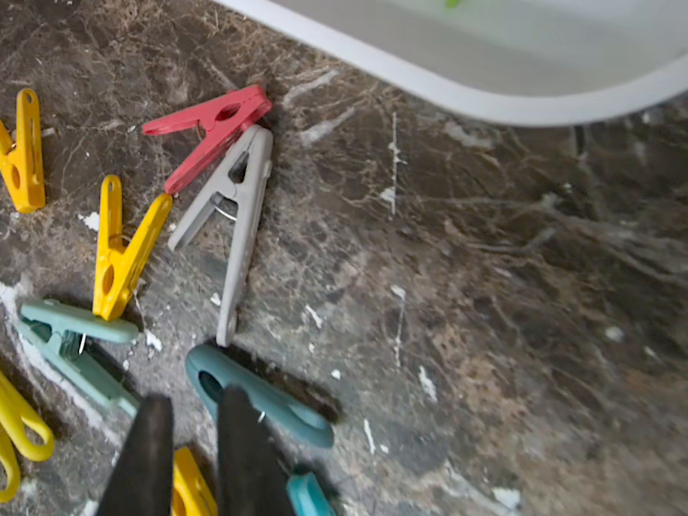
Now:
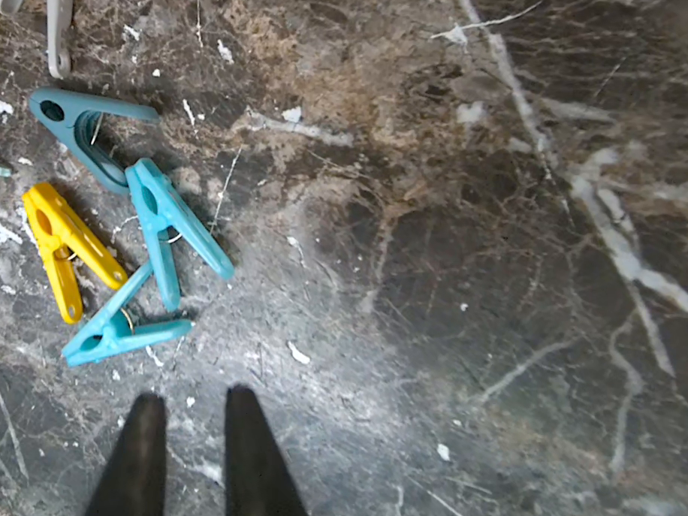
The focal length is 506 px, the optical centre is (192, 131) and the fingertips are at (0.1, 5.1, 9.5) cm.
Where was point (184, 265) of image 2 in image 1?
out of view
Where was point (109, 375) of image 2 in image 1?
out of view
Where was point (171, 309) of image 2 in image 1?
out of view
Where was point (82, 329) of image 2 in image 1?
out of view
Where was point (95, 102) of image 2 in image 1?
[257, 386]
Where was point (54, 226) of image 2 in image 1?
out of view
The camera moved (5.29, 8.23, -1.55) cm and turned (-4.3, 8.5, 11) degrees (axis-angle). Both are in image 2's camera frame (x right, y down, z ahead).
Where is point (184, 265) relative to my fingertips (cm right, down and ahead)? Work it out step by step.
Same point in image 1: out of view, so can't triangulate
Depth by eye ~ 20.9 cm
Right of the camera ~ -0.3 cm
Down from the camera ~ 5.2 cm
From the fingertips = (right, down, depth) - fingertips = (-0.3, 5.2, 20.9) - (0.1, 5.1, 9.5) = (-0.4, 0.1, 11.4) cm
Between the fingers? no
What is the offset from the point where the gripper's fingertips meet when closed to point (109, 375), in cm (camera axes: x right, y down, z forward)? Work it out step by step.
Same point in image 1: out of view, so can't triangulate
Depth by eye ~ 21.9 cm
Right of the camera ~ -3.6 cm
Down from the camera ~ 9.9 cm
From the fingertips = (right, down, depth) - fingertips = (-3.6, 9.9, 21.9) - (0.1, 5.1, 9.5) = (-3.7, 4.8, 12.4) cm
Between the fingers? no
